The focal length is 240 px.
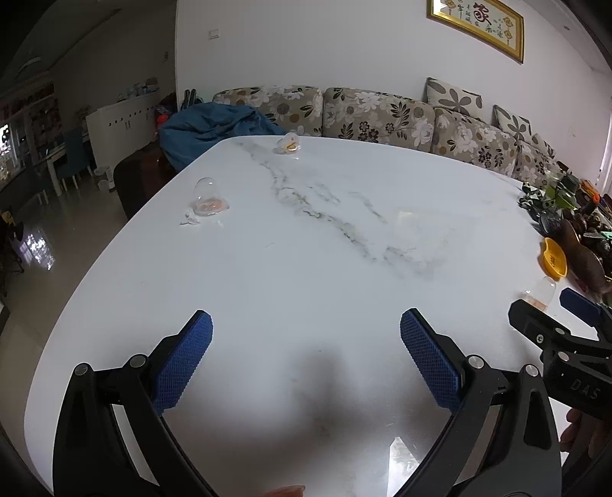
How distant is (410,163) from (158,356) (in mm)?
561

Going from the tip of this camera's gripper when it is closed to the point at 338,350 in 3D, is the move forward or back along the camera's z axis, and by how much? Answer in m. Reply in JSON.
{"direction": "forward", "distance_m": 0.041}

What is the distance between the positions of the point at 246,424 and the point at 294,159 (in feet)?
1.459

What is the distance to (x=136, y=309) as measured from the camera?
0.186 m

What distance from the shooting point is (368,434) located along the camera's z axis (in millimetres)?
120

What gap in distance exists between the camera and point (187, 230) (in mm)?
280

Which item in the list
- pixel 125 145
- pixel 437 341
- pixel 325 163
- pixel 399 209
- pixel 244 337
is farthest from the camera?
pixel 125 145

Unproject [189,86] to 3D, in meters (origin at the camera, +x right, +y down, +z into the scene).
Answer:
(-0.900, -1.250, 1.326)

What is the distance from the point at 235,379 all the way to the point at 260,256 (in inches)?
5.19

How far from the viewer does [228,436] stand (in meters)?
0.117

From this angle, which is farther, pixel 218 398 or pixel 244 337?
pixel 244 337

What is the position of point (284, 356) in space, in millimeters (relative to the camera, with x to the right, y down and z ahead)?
(-17, 81, 167)

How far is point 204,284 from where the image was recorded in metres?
0.216

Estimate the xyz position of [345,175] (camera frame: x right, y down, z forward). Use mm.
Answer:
(68, -131, 401)

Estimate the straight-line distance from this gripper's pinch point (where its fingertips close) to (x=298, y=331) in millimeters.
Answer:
62

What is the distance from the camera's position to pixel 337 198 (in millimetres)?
339

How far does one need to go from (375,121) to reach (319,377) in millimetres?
1532

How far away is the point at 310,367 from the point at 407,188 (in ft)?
1.116

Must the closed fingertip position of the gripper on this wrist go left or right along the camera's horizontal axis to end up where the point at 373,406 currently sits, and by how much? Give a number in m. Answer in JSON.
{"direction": "right", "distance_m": 0.047}

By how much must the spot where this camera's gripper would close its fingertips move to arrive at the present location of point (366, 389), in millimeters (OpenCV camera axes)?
(44, 67, 16)

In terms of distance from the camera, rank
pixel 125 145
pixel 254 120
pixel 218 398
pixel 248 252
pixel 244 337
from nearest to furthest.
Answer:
pixel 218 398
pixel 244 337
pixel 248 252
pixel 254 120
pixel 125 145

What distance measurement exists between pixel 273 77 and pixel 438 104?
1174mm

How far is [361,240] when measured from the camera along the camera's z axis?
0.887 feet

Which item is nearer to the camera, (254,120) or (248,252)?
(248,252)

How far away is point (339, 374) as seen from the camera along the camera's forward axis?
0.514 ft

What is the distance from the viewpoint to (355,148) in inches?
20.82
